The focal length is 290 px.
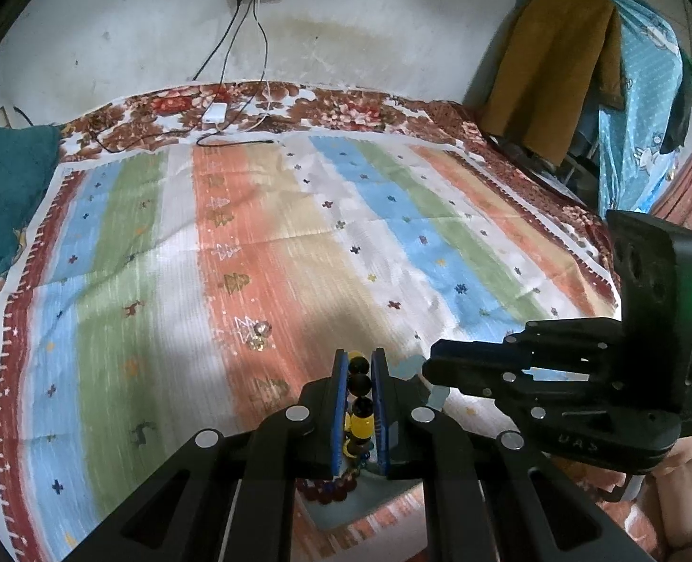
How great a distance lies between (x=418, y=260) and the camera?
1.523ft

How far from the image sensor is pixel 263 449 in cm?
6.2

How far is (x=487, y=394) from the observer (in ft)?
0.41

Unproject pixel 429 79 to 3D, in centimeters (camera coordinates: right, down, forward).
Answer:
(37.1, -93.6, 107.1)

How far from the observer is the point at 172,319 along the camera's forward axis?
29.7 cm

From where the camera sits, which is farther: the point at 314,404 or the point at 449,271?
the point at 449,271

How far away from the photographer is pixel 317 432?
0.07m

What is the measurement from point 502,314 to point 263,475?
0.45 metres

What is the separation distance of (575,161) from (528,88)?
0.40 meters

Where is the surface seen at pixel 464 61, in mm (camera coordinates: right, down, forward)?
(562, -1081, 1037)

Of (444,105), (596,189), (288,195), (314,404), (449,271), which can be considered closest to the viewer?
(314,404)

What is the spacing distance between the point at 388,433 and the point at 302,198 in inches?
19.35

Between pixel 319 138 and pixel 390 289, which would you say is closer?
pixel 390 289

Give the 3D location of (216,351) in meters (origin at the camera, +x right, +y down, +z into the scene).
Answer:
(-0.140, 0.075, 0.286)

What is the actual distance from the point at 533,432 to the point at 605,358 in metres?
0.08

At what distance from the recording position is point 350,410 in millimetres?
111

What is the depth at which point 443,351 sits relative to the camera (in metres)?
0.15

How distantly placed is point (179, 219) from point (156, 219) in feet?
0.14

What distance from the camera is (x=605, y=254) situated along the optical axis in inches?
25.88

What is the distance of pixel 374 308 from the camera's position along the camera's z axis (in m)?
0.38

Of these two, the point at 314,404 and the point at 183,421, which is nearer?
the point at 314,404

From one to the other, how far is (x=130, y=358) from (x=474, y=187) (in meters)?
0.89

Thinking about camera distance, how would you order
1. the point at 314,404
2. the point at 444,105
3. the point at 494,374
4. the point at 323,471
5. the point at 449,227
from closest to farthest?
the point at 323,471
the point at 314,404
the point at 494,374
the point at 449,227
the point at 444,105
